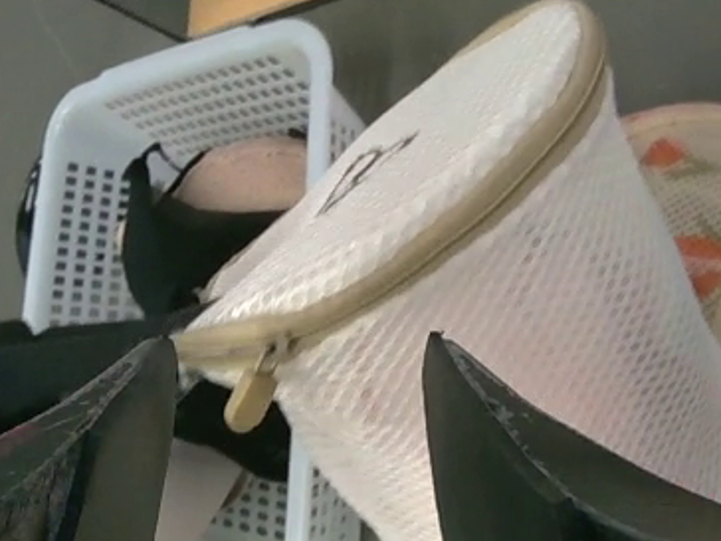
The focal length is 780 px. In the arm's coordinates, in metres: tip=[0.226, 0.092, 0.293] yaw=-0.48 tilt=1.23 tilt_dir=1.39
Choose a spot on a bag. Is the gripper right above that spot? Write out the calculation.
Bag: pixel (537, 262)
Going straight down, the gripper lands at: (690, 406)
Error right in the picture ≈ 0.019 m, after correcting for the viewing angle (in raw pixels, the point is left of the landing spot)
Error up in the picture ≈ 0.028 m
Picture right, in the arm's axes = (cos(yaw), sin(yaw)) = (cos(-0.48), sin(-0.48)) = (0.887, -0.462)
Picture up, in the arm's axes = (-sin(yaw), cos(yaw)) = (0.462, 0.887)
Move = error right * picture right + error up * picture up = 0.019 * (0.887, -0.462) + 0.028 * (0.462, 0.887) = (0.030, 0.016) m
New position = tip + move = (0.226, 0.092) + (0.030, 0.016) = (0.256, 0.108) m
Length of the move = sqrt(0.030^2 + 0.016^2) = 0.034 m
Lined up (within 0.02 m)? 0.034 >= 0.02, so no
